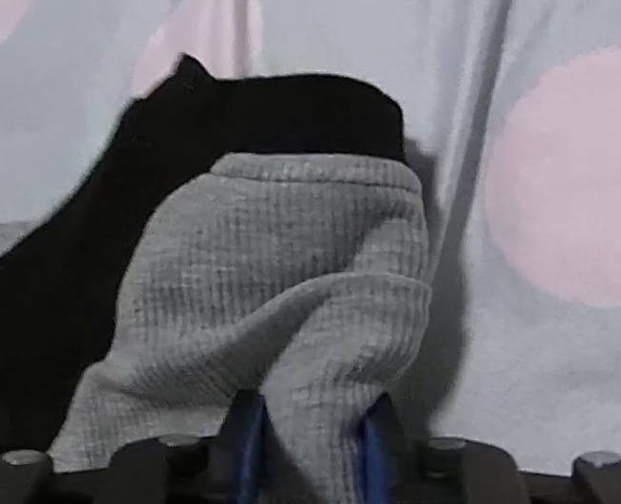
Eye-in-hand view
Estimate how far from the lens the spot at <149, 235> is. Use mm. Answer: 155 millimeters
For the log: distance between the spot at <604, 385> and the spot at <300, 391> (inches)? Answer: 2.7 inches
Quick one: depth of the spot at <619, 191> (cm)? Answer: 16.0 centimeters
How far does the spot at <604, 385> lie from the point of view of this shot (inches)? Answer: 5.8 inches
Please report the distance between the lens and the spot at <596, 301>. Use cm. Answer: 15.4 centimeters
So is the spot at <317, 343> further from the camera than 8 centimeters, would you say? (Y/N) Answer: Y
